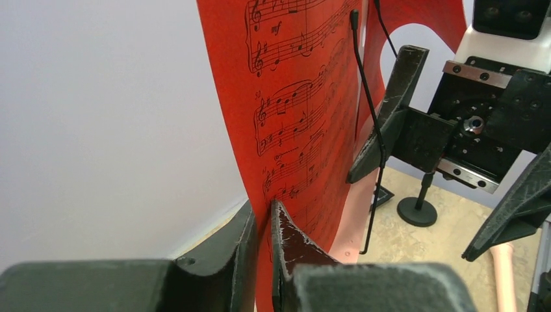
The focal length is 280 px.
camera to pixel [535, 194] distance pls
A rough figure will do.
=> 6 in
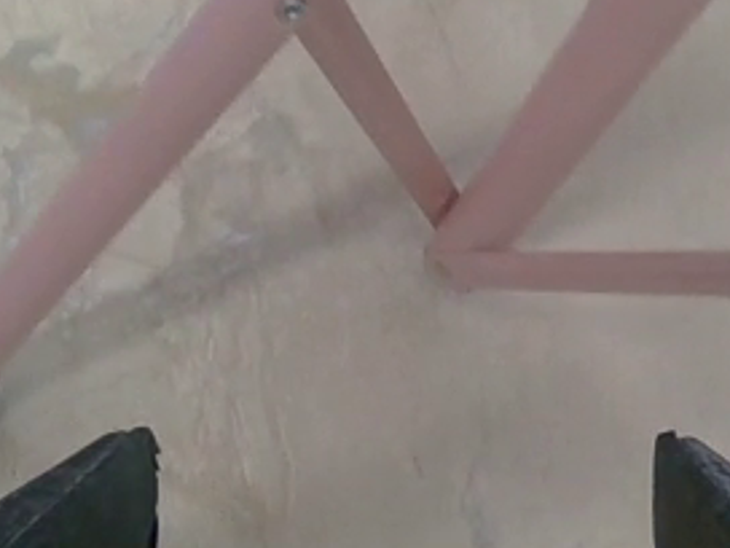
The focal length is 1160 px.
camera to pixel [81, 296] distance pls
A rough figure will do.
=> 12 in
